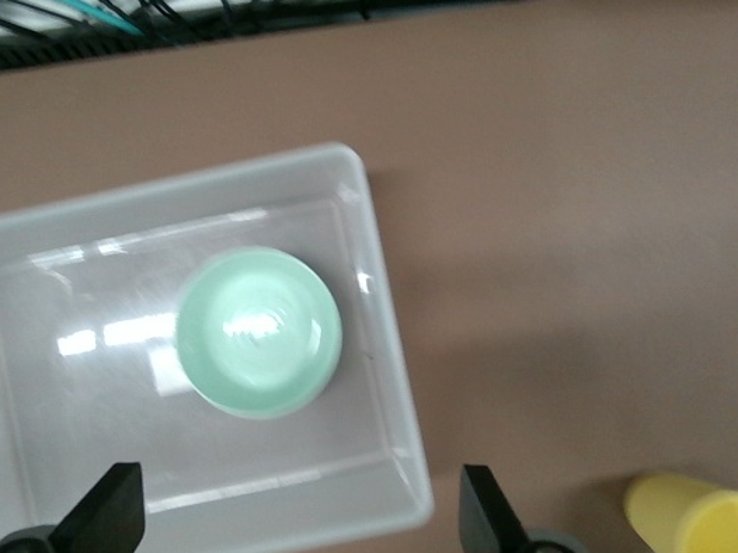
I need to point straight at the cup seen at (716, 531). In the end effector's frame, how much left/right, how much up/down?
11.4 in right; 5.3 in down
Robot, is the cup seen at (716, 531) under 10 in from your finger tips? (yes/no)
no
